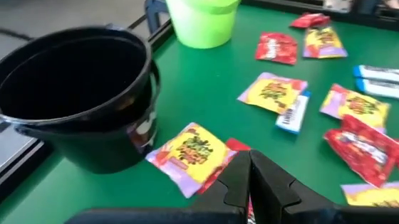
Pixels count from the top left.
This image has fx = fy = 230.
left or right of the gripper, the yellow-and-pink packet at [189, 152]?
left
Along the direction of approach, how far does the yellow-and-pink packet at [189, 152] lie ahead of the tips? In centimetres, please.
15.2
